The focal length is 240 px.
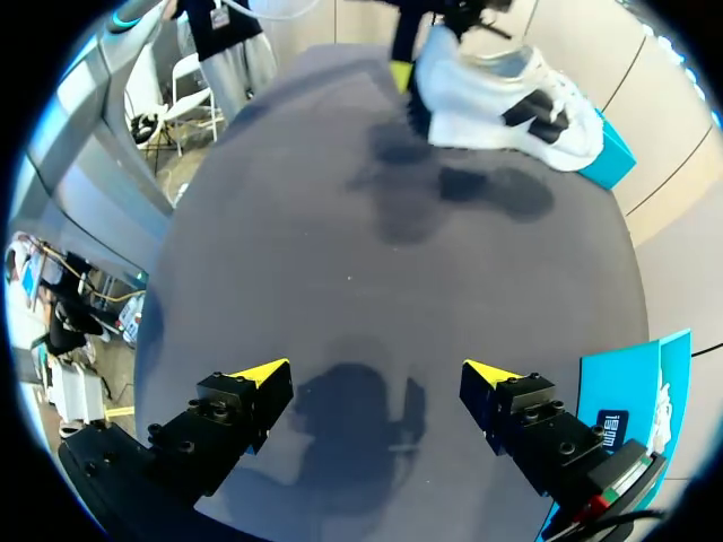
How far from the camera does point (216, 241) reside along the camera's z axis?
25.9 centimetres

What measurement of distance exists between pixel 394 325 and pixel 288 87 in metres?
0.570

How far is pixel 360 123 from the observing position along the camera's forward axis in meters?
0.346

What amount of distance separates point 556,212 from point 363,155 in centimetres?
33.8

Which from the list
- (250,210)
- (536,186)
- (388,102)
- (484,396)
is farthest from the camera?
(388,102)

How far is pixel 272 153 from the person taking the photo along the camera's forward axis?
31.4 cm

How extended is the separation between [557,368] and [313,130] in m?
0.515

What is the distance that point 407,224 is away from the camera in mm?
281

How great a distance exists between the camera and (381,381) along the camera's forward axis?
0.221 m

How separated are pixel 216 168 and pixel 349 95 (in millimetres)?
299

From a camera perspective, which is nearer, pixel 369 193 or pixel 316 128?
pixel 369 193

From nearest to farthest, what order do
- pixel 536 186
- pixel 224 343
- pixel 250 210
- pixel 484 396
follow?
pixel 484 396 < pixel 224 343 < pixel 250 210 < pixel 536 186

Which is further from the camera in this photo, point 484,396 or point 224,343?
point 224,343

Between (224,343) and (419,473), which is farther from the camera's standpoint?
(224,343)

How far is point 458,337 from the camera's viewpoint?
0.239 m

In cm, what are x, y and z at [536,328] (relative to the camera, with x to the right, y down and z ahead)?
(20.0, 6.3, 24.7)

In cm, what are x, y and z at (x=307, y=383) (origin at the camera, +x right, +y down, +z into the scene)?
(-7.0, 10.6, 21.5)

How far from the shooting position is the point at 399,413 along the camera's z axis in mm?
210

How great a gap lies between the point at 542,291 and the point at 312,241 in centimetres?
30.4

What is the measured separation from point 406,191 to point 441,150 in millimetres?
116

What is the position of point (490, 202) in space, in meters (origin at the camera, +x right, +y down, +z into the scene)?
(0.164, -0.109, 0.304)

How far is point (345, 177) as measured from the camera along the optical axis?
11.82 inches

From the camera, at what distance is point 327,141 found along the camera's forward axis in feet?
1.067
